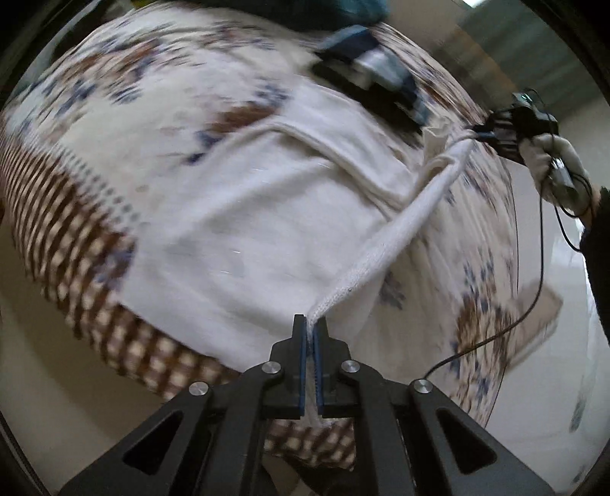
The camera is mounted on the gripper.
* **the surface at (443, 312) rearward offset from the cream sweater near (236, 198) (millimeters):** 137
